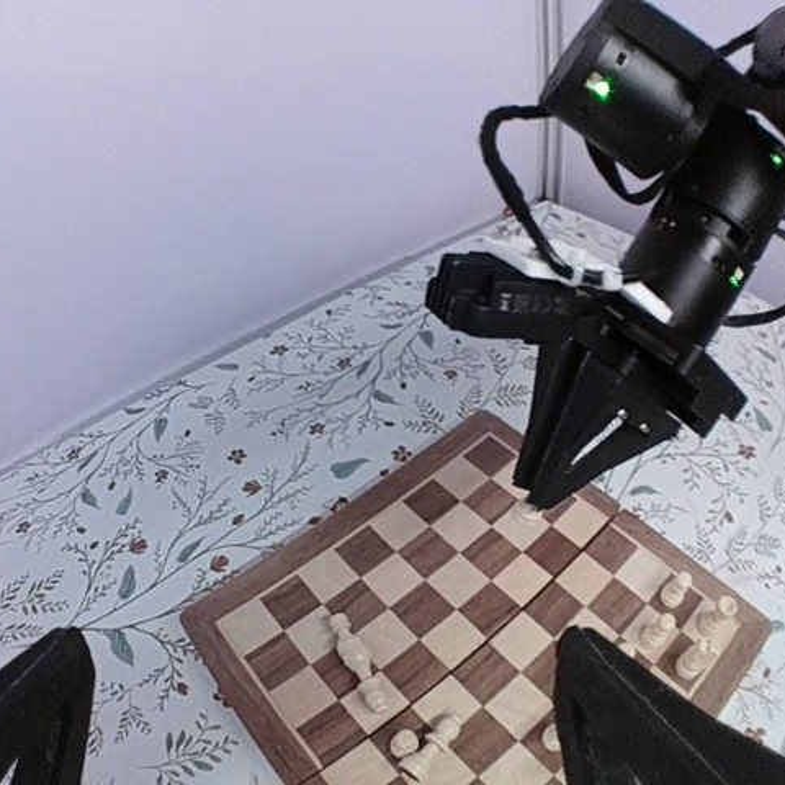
Input: How far to the side of the end effector does the pale pawn at (712,620) lie? Use millimeters. Return JSON. Positive means right.
Output: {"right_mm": 240}
Input: How far is the board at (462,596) laterally from where the fingertips are? Use millimeters. Return JSON. Positive means right.
Output: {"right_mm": 88}
Input: What's the approach-axis offset to the board from the fingertips? Use millimeters. Return JSON.
Output: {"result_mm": 178}
Input: If we only count the gripper's forward direction, how far is the pale pawn at (712,620) from the fingertips? Use millimeters. Return JSON.
Output: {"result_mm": 116}
